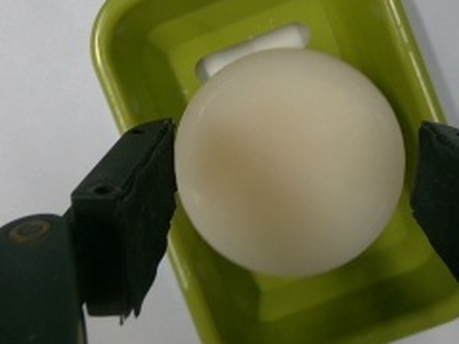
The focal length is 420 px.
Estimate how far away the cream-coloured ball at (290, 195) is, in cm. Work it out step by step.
Actual span ~ 6.3 cm
Edges: (290, 50), (290, 276)
Span in pixels = 276 - 50 = 226 px
Distance from the camera = focal length * actual span / span in pixels = 420 * 6.3 / 226 = 11.7 cm
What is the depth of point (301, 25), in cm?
15.3
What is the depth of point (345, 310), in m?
0.136
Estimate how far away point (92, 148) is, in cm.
16.1
